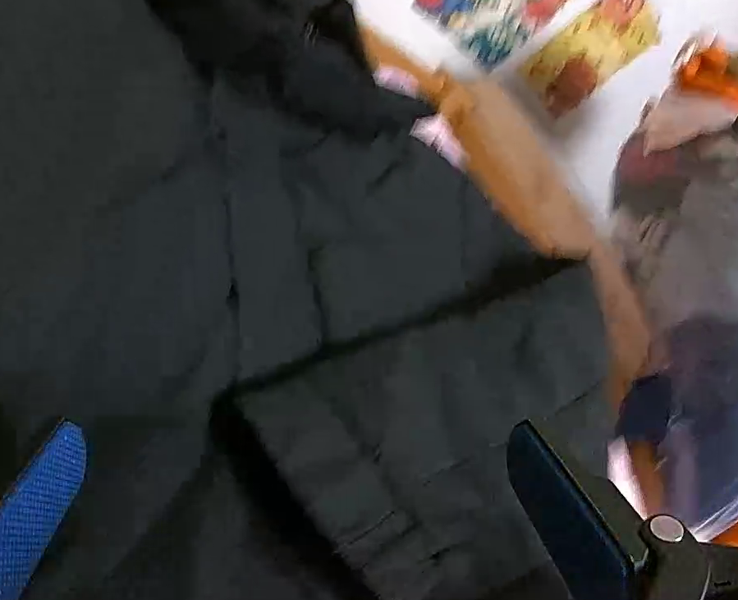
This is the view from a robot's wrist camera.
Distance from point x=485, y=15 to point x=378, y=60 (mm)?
It's about 237 mm.
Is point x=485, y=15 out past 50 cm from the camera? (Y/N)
Y
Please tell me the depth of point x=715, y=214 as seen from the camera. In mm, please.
I'd estimate 538 mm.
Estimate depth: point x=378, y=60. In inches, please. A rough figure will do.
Point x=378, y=60 sits about 28 in away.
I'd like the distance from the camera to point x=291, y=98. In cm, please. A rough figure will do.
It's roughly 31 cm from the lens.
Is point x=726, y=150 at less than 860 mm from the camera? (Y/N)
Y
